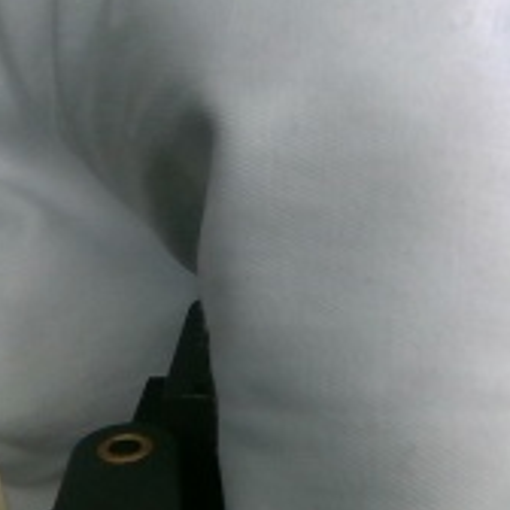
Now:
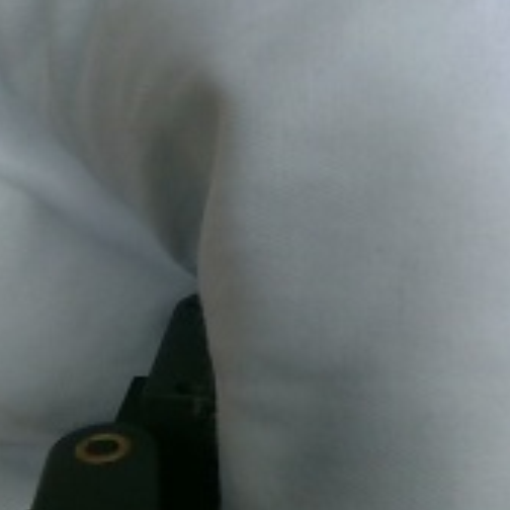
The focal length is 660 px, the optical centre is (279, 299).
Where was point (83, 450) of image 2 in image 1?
on the gripper
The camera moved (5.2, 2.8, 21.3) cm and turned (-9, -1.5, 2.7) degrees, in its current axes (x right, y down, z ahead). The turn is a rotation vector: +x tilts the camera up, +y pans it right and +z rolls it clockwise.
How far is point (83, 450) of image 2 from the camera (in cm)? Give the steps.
In image 1: it moves with the camera, so can't triangulate
Depth ≈ 7.6 cm
